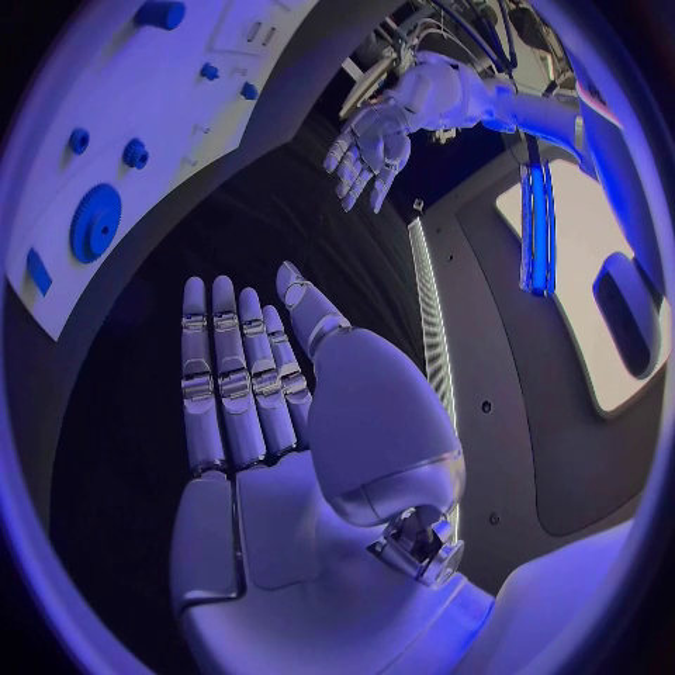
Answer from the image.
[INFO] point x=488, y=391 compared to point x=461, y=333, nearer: Point x=488, y=391.
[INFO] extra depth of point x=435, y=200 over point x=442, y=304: 0.78 meters.
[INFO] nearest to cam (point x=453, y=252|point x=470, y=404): Point x=470, y=404.
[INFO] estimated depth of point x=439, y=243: 2.09 meters.
